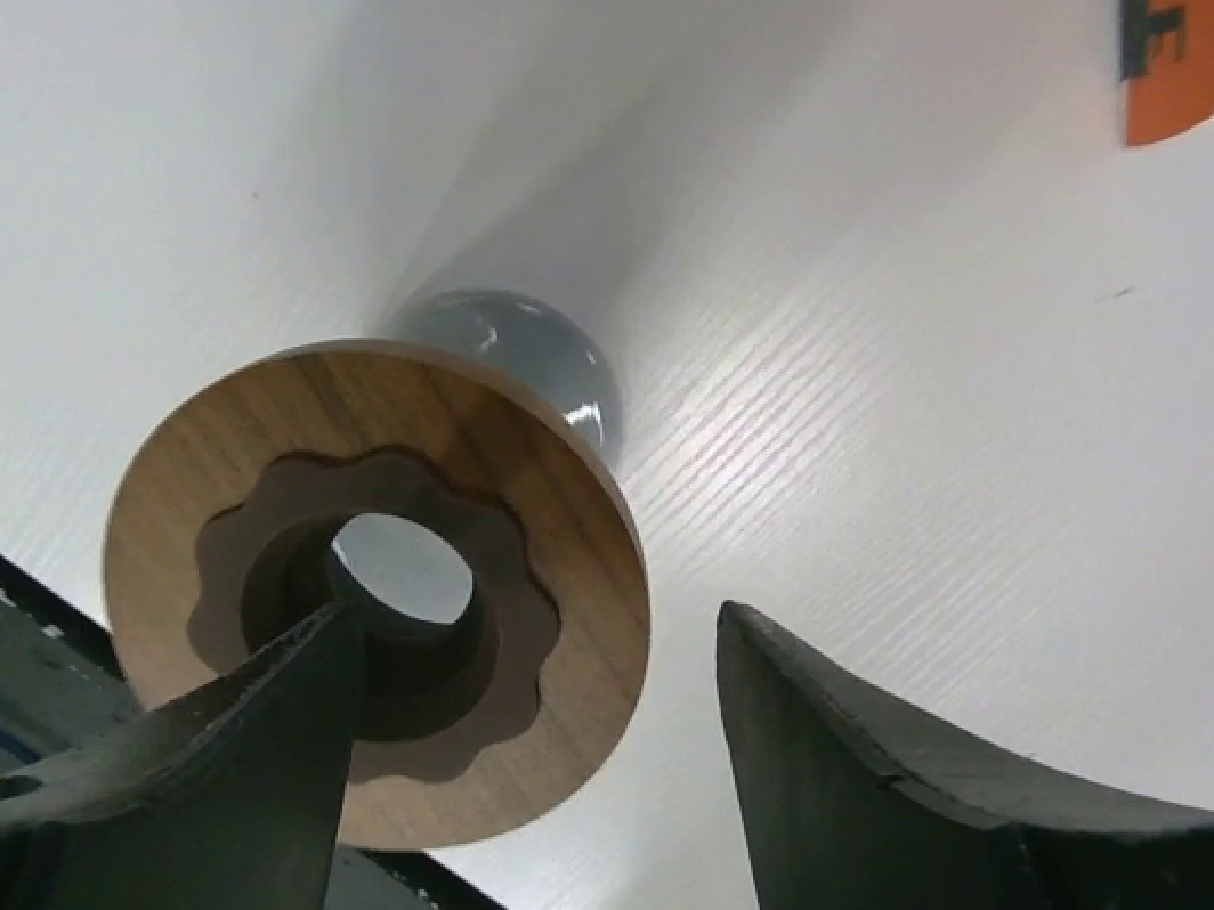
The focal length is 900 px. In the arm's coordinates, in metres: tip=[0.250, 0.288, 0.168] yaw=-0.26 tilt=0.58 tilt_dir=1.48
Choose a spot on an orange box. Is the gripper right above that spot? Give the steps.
Orange box: at (1196, 55)
Where the gripper would land: (540, 605)
Error right in the picture ≈ 0.140 m
Error up in the picture ≈ 0.099 m
Picture right, in the arm's axes = (cos(yaw), sin(yaw)) = (cos(-0.26), sin(-0.26)) = (0.966, -0.257)
Picture up, in the arm's axes = (-sin(yaw), cos(yaw)) = (0.257, 0.966)
Move = error right × picture right + error up × picture up = 0.140 × (0.966, -0.257) + 0.099 × (0.257, 0.966) = (0.161, 0.060) m
Target = tip + move = (0.250, 0.288) + (0.161, 0.060) = (0.411, 0.348) m
Distance to move = √(0.161² + 0.060²) = 0.172 m
Lined up (within 0.02 m)? 0.172 ≥ 0.02, so no
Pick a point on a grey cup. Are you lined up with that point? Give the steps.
Grey cup: at (516, 352)
Where the gripper would land: (540, 605)
Error right in the picture ≈ -0.023 m
Error up in the picture ≈ 0.025 m
Picture right, in the arm's axes = (cos(yaw), sin(yaw)) = (cos(-0.26), sin(-0.26)) = (0.966, -0.257)
Picture up, in the arm's axes = (-sin(yaw), cos(yaw)) = (0.257, 0.966)
Move = error right × picture right + error up × picture up = -0.023 × (0.966, -0.257) + 0.025 × (0.257, 0.966) = (-0.016, 0.030) m
Target = tip + move = (0.250, 0.288) + (-0.016, 0.030) = (0.234, 0.318) m
Distance to move = √((-0.016)² + 0.030²) = 0.034 m
Lined up (within 0.02 m)? 0.034 ≥ 0.02, so no
